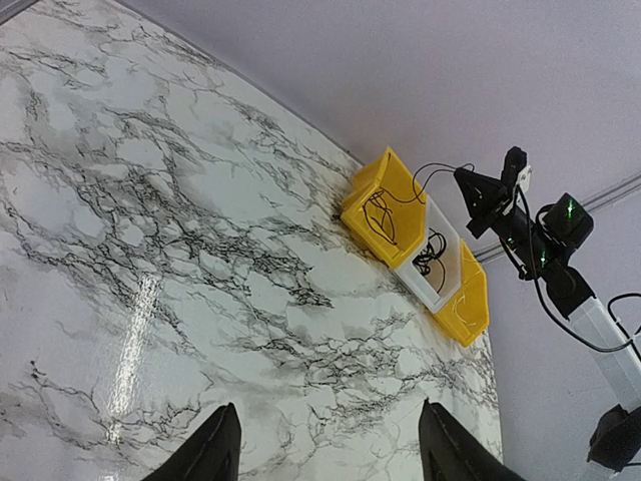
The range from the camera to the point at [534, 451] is 59.8 cm.
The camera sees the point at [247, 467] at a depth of 25.9 cm.
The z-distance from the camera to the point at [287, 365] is 34.2 cm.
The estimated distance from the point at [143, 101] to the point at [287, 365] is 34.7 cm.
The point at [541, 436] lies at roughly 60.4 cm from the camera.
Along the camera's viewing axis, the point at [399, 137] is 62.6 cm out.
